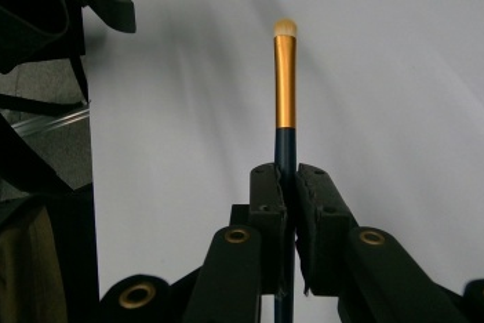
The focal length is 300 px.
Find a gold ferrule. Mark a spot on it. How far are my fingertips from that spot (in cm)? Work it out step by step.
Where the fingertips would meet: pixel (280, 183), depth ≈ 11.2 cm
Gold ferrule: pixel (283, 40), depth ≈ 9.0 cm
Forward = object depth − fingertip depth = 9.0 − 11.2 = -2.2 cm
Right of the fingertips ≈ -0.1 cm
Down from the fingertips ≈ -4.4 cm
Straight-line distance = √(forward² + right² + down²) = √((-2.2)² + (-0.1)² + (-4.4)²) = 4.9 cm
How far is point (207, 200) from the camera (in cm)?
20.6
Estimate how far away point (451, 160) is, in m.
0.188
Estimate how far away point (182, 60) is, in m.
0.274
